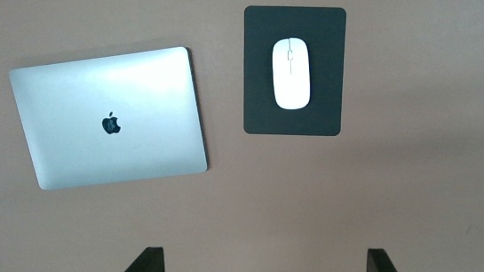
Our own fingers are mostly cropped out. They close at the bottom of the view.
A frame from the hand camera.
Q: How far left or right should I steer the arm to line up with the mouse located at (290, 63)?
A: right 1.6 centimetres
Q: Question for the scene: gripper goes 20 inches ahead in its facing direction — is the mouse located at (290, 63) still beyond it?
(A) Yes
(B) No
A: B
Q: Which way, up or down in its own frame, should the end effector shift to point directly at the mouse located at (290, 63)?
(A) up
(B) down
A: A
